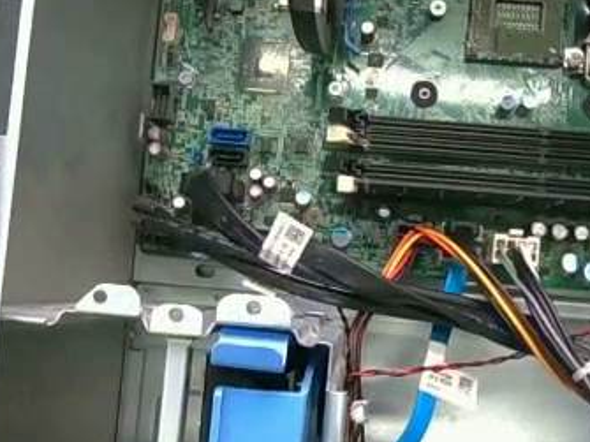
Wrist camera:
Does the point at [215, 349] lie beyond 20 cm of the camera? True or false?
false
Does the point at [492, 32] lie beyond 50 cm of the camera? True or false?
false
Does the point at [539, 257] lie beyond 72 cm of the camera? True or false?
false
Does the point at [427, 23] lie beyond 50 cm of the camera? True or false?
false
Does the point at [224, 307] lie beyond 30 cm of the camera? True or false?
false
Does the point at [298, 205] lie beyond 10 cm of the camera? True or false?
true
